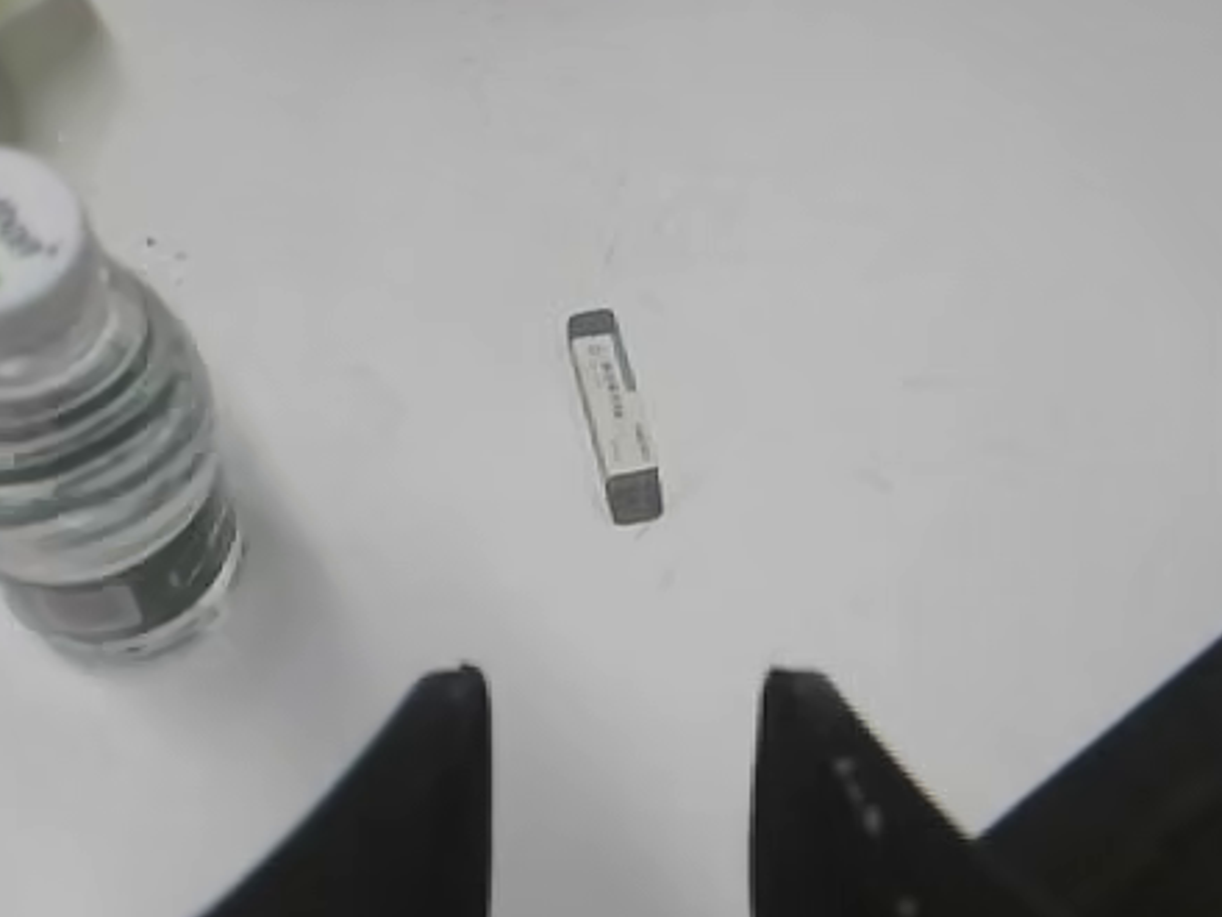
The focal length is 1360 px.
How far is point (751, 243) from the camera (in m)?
0.439
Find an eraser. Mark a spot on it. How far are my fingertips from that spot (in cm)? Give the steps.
Where the fingertips would meet: at (623, 806), depth ≈ 12.0 cm
Eraser: at (615, 415), depth ≈ 39.8 cm
Forward = object depth − fingertip depth = 39.8 − 12.0 = 27.8 cm
Right of the fingertips ≈ 0.4 cm
Down from the fingertips ≈ -3.2 cm
Total distance = √(forward² + right² + down²) = √(27.8² + 0.4² + (-3.2)²) = 28.0 cm
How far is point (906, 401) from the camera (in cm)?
42.5
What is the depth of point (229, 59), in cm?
43.6
